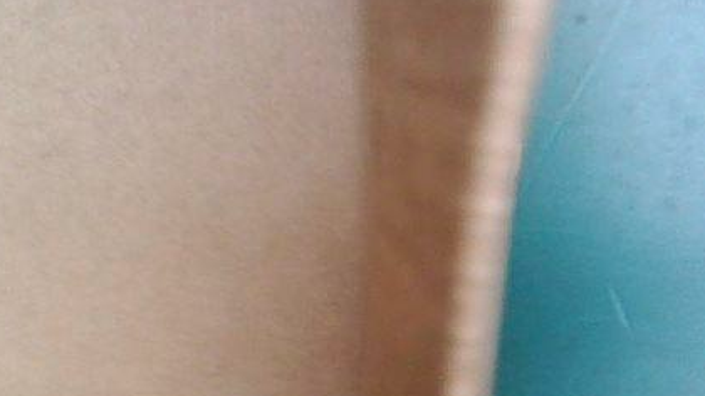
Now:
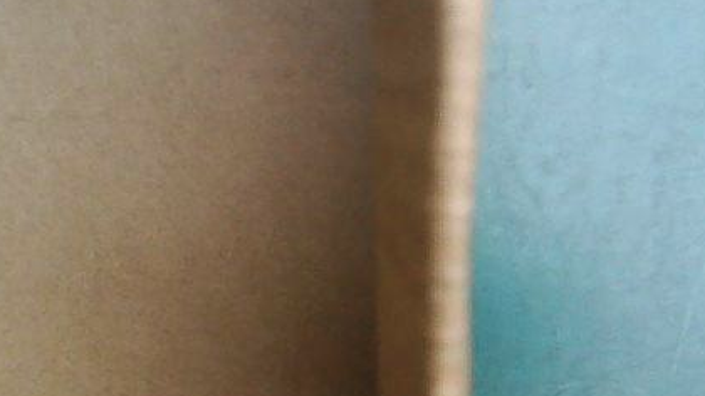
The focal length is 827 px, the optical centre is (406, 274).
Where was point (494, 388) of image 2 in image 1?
[284, 365]
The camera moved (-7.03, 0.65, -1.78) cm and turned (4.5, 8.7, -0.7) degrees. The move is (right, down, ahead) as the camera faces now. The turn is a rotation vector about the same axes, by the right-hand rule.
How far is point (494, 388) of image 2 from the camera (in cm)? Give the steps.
Match in image 1: (284, 365)
Lens distortion: small
With the camera's turn undone = (284, 365) rotated by (-4.5, -8.7, 0.7) degrees = (148, 434)
Parallax in x = 148 - 494 = -346 px
Pixels from centre = 148 - 406 = -258 px
Depth = (focal length * move right - pixels from centre * move ahead) / parallax = (827 * (-7.03) - (-258) * (-1.78)) / (-346) = (-5813.81 - 459.24) / (-346) = -6273.05 / (-346) = 18.1 cm
